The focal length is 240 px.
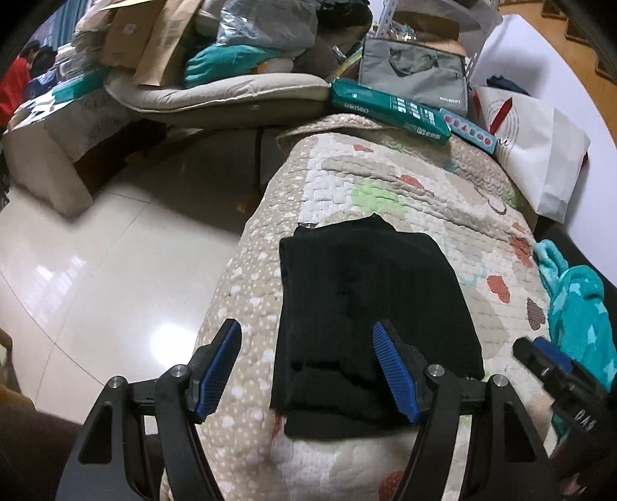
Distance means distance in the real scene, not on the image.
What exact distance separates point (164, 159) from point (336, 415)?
1.166 meters

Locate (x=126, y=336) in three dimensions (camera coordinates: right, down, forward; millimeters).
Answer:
(-457, 194, 447)

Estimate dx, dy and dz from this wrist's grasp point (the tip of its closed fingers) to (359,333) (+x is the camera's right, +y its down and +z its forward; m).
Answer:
(0.036, 0.016, 0.023)

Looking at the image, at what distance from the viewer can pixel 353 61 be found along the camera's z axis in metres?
0.611

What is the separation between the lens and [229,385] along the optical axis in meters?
0.176

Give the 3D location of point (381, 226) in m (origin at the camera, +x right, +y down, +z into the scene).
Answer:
(0.089, -0.041, 0.274)

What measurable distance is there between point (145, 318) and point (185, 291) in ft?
0.449

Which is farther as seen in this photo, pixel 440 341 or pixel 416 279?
pixel 416 279

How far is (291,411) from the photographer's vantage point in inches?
5.63

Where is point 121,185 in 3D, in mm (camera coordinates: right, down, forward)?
(-786, -316, 737)

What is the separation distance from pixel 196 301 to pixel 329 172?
45.2 centimetres

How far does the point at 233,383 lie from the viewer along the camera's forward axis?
17.7 centimetres

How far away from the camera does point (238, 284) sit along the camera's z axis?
0.256 m

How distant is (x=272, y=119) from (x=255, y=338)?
0.480m

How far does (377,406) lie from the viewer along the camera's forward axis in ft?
0.436

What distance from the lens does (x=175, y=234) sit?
26.03 inches

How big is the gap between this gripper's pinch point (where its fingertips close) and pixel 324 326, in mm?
34

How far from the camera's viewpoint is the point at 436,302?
0.170m

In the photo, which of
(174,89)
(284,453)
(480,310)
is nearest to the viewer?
(284,453)

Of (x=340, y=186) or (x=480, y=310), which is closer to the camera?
(x=480, y=310)

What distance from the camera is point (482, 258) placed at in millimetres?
336

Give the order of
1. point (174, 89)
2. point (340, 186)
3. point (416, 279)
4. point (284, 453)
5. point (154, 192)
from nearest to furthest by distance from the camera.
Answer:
point (284, 453) < point (416, 279) < point (340, 186) < point (174, 89) < point (154, 192)

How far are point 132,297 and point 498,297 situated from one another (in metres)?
0.816

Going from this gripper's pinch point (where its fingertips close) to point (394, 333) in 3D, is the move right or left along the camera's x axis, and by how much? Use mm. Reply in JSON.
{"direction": "right", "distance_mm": 40}

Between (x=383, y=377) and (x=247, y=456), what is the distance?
122mm

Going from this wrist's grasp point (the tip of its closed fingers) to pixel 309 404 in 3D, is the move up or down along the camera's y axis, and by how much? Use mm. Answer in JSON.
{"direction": "down", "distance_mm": 61}
